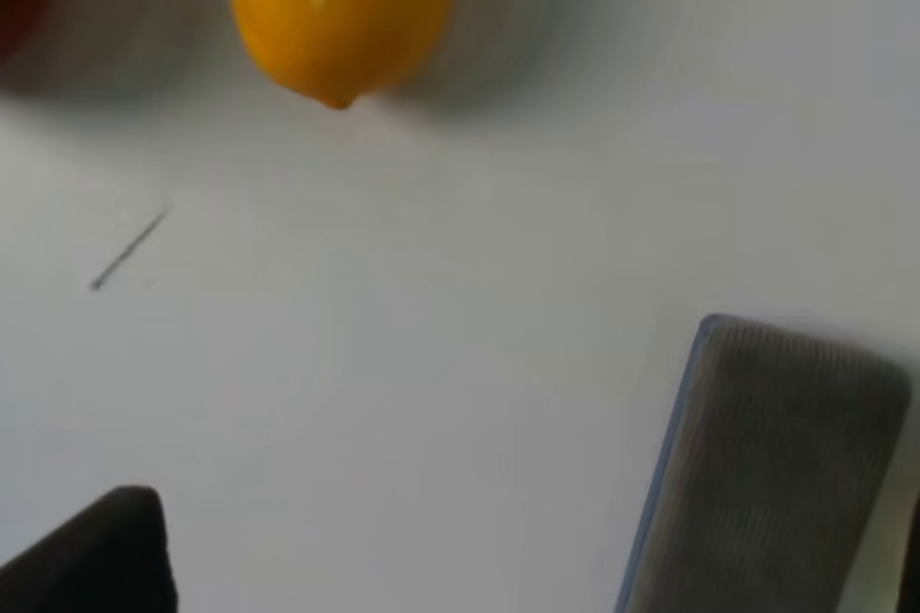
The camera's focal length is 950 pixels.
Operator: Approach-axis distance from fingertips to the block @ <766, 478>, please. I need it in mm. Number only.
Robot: 122
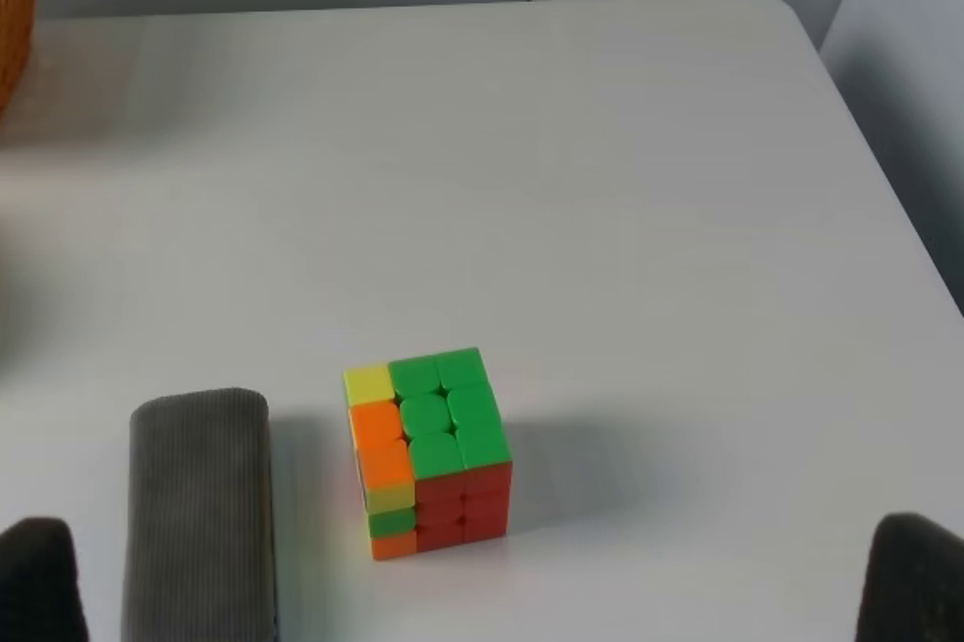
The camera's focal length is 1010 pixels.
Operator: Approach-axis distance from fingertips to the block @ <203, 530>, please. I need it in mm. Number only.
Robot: 204
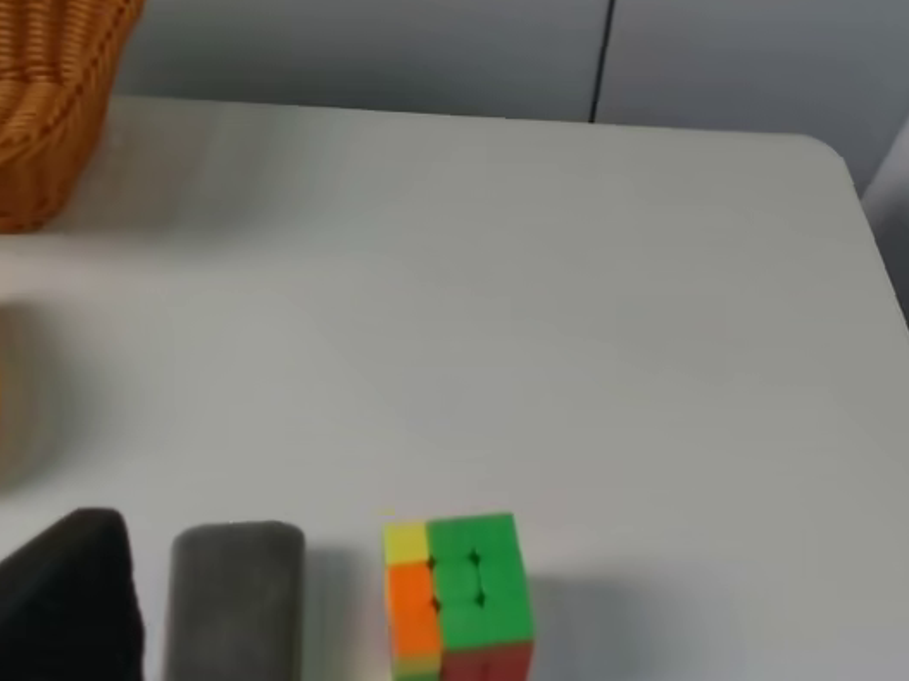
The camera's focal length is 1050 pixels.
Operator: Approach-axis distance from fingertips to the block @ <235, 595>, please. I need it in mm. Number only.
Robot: 234
